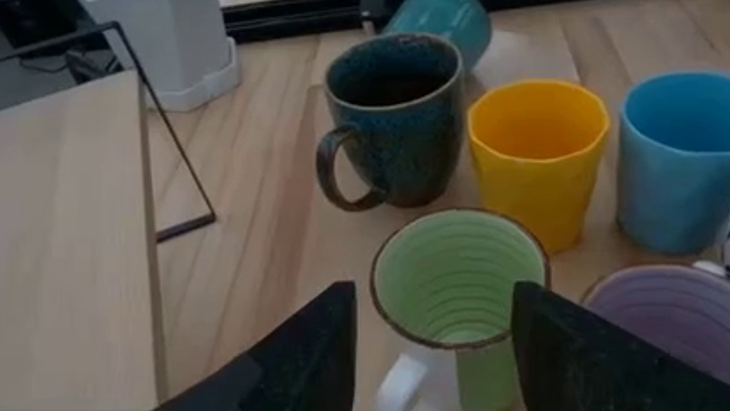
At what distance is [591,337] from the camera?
0.078 meters

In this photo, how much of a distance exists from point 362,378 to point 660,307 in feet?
0.592

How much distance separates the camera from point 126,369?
215 millimetres

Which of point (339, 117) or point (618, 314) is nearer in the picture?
point (618, 314)

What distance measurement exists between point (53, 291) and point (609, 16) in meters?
0.604

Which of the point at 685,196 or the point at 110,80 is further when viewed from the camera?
the point at 110,80

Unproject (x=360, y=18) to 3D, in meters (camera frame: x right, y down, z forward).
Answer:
(-0.004, -0.229, 0.703)

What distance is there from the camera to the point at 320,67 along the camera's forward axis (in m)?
0.653

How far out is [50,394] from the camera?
0.213m

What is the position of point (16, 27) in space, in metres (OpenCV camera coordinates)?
(-1.730, -0.887, 2.919)

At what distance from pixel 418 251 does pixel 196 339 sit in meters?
0.191

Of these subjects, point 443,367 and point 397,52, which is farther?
point 397,52

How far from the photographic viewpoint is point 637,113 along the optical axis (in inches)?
14.47

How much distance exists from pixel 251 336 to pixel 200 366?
1.51 inches

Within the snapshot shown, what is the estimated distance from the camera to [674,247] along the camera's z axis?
37.6cm

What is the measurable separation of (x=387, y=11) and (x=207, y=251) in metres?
0.368

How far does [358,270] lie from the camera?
1.389 ft

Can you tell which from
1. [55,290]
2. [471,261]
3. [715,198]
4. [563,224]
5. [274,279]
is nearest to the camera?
[55,290]

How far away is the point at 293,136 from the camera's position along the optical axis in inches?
22.15

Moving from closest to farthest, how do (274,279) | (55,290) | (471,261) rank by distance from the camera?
(55,290) → (471,261) → (274,279)

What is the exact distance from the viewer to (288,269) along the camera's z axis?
17.25 inches

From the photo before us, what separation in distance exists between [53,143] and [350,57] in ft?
0.676

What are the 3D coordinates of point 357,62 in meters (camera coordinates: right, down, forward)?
(-0.005, -0.107, 0.431)
